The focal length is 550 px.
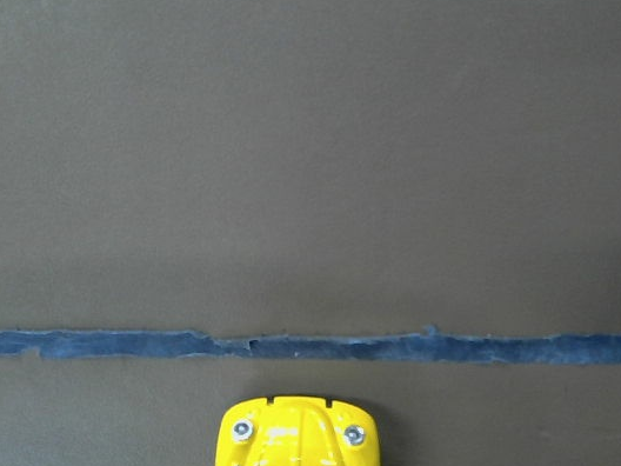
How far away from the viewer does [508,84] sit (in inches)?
5.78

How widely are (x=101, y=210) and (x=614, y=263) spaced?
0.487 ft

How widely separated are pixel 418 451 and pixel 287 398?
47 millimetres

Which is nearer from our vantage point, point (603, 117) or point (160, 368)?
point (603, 117)

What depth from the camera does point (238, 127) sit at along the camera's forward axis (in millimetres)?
152

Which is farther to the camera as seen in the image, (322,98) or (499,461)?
(499,461)

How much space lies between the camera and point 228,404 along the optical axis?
173 mm

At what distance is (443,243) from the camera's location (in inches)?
6.21

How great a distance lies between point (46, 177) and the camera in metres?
0.157

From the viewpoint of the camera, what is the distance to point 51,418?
17.7 cm

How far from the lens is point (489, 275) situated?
0.160 m

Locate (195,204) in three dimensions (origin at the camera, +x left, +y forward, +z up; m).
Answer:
(0.033, 0.158, 0.008)

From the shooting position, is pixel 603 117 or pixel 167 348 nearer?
pixel 603 117

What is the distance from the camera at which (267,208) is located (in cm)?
15.7

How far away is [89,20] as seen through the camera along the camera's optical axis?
0.481 ft

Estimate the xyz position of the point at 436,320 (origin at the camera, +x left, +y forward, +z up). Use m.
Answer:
(-0.038, 0.164, -0.026)

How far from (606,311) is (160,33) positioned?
14.9 centimetres

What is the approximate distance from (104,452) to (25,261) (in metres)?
0.068

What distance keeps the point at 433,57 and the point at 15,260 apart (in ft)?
0.443

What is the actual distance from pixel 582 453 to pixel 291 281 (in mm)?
107

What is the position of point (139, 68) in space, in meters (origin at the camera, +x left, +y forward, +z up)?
(0.047, 0.149, 0.045)
